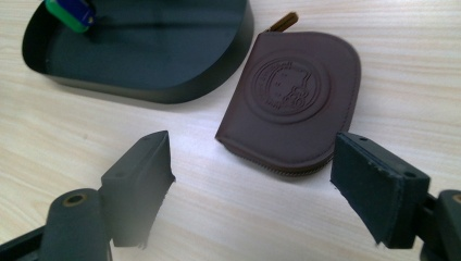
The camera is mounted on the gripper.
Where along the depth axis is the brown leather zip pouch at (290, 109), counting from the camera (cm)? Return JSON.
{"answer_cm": 16.2}
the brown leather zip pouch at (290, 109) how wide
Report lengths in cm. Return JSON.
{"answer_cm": 8.3}
